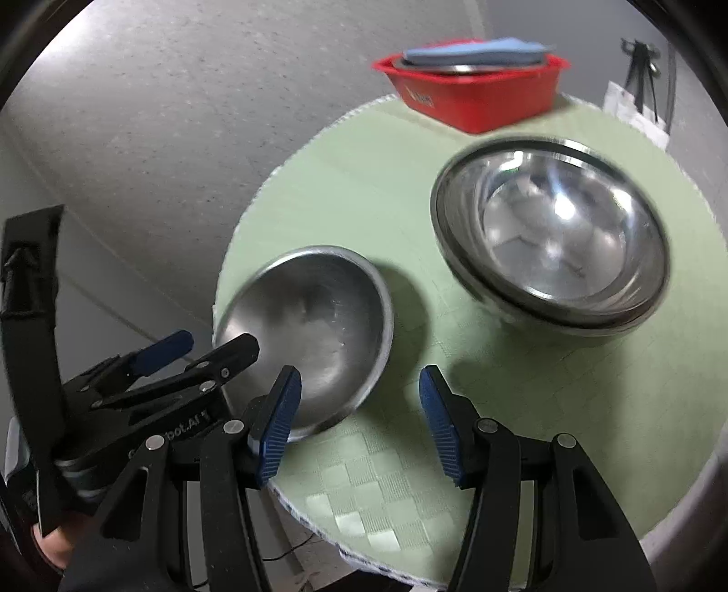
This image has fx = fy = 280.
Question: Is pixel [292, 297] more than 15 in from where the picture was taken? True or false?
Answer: false

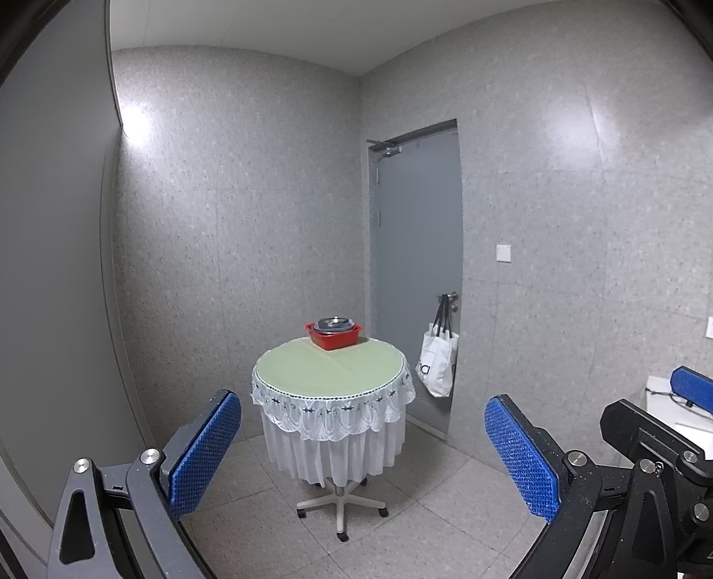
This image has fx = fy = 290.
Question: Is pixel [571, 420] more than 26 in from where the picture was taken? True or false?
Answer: true

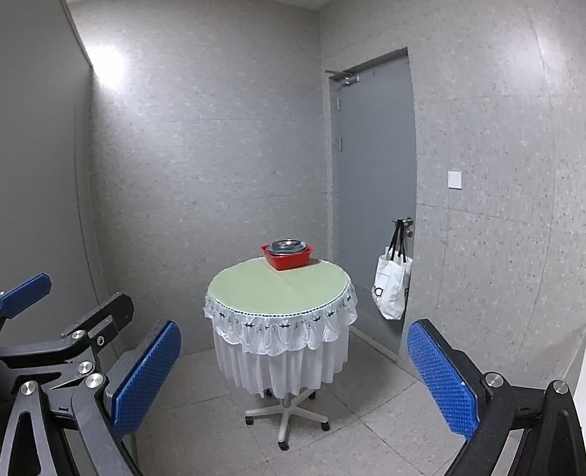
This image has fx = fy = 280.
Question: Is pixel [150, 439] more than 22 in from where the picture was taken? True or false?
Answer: true

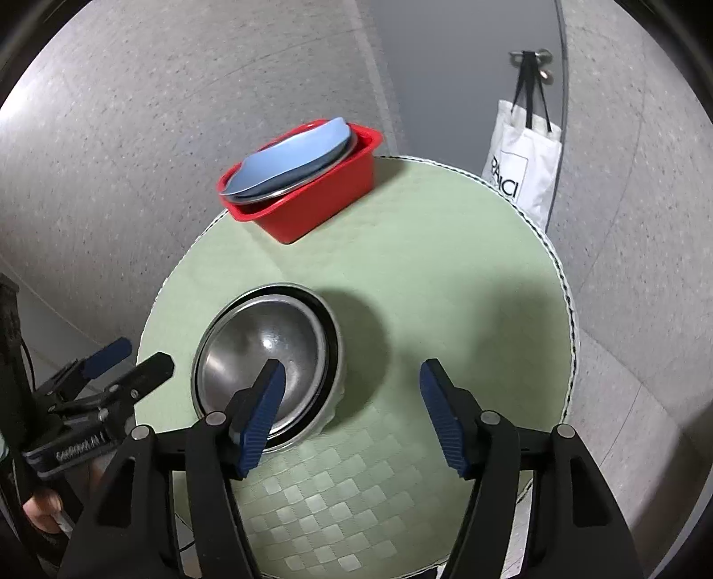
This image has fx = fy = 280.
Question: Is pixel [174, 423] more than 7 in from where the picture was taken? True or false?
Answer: true

